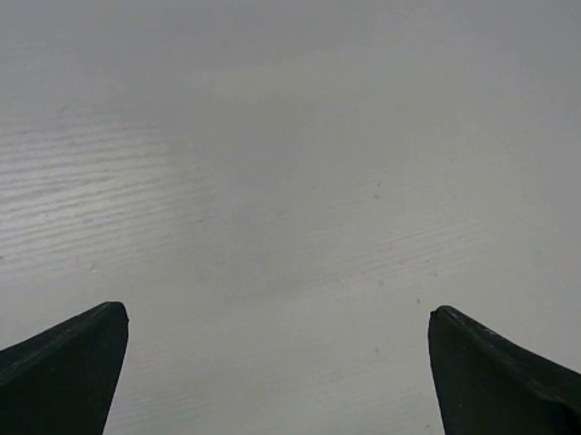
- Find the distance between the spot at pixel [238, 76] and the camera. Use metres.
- 0.309 m
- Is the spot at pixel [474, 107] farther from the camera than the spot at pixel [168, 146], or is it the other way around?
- the spot at pixel [474, 107]
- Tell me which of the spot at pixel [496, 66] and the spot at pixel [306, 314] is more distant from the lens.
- the spot at pixel [496, 66]
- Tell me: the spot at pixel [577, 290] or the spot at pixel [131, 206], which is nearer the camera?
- the spot at pixel [131, 206]
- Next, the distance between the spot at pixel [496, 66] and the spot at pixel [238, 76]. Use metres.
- 0.177 m
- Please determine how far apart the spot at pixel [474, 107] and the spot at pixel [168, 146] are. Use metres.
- 0.198 m
